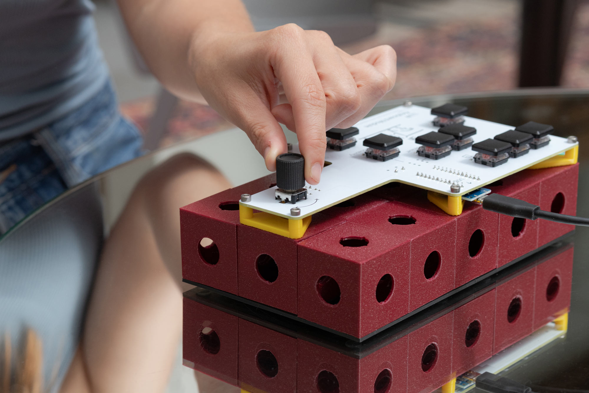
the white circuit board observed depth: 62.1 cm
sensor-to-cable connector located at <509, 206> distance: 58.6 cm
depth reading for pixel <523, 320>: 57.3 cm
